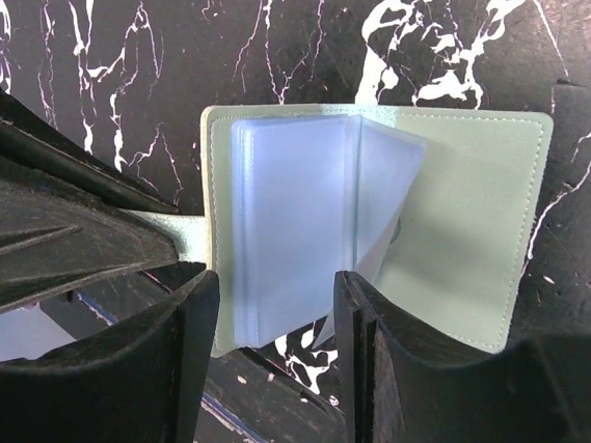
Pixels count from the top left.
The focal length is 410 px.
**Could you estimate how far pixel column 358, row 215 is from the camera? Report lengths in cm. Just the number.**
17.1

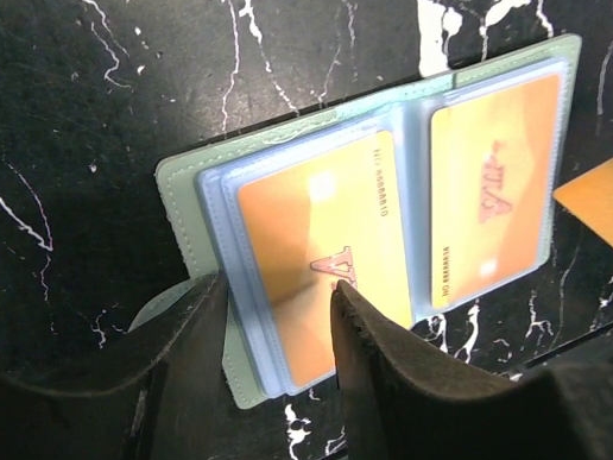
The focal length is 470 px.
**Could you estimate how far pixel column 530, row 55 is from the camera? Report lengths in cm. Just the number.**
17.2

